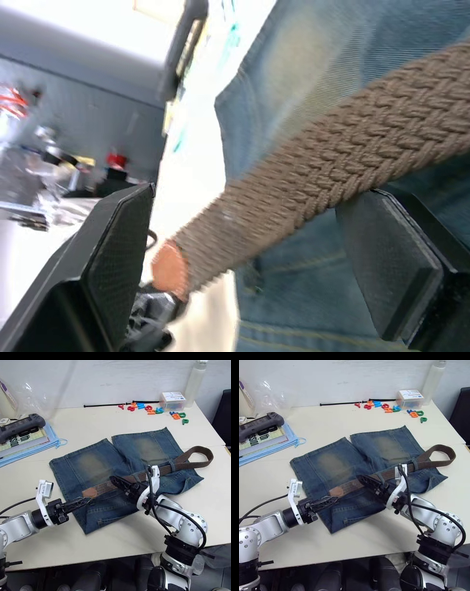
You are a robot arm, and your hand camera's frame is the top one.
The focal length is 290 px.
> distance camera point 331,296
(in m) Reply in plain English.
The range from the camera to point 331,296 is 0.140 m.
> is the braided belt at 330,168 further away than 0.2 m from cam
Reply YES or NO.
NO
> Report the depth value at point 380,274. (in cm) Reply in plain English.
The range from the camera to point 380,274 is 7.2 cm.
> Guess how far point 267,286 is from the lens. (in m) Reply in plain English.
Relative to the camera, point 267,286 sits at a depth of 0.190 m.
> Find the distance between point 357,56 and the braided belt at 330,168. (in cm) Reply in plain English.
The distance from point 357,56 to the braided belt at 330,168 is 11.1 cm.
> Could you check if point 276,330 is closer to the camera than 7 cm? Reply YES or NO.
NO
